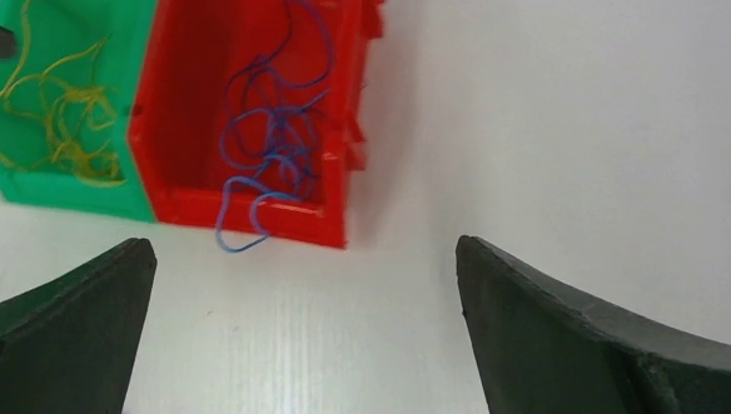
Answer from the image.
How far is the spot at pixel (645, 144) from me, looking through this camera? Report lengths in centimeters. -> 31.3 centimeters, roughly.
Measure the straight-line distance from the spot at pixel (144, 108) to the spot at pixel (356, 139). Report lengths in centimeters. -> 11.7 centimeters
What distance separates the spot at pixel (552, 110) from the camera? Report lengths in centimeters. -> About 32.5 centimeters from the camera.
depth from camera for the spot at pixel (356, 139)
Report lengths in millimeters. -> About 294 millimeters.
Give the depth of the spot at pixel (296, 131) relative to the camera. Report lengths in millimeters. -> It's about 345 millimeters away.
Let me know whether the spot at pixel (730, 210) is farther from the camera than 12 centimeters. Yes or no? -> Yes
